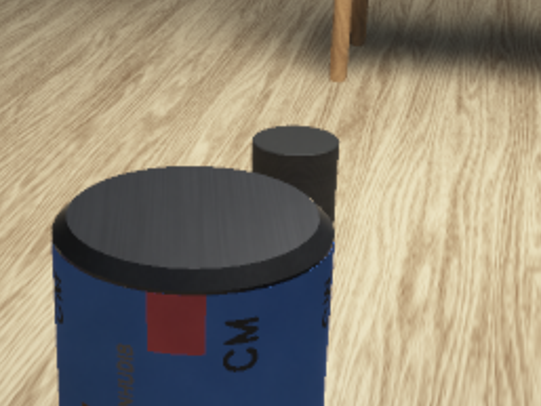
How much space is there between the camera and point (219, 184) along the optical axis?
0.319 m

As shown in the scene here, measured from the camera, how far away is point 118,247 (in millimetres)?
279

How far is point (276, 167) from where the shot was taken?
0.522 m

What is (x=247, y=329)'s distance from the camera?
276 mm

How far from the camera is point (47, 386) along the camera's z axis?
418mm
